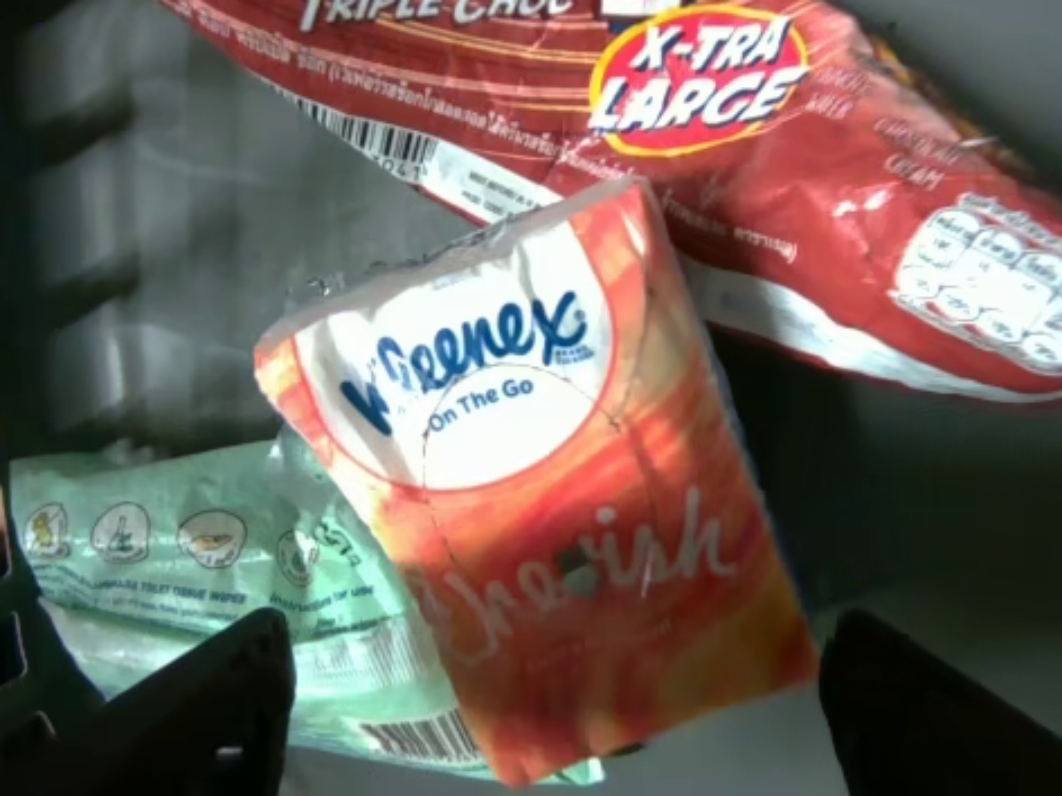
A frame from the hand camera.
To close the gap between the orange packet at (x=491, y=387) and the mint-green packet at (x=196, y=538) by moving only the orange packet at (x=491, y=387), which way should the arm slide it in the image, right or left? left
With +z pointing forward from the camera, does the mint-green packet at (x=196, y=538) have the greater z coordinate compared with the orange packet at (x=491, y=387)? yes
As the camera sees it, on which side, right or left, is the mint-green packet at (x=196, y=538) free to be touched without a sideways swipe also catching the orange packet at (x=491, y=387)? left
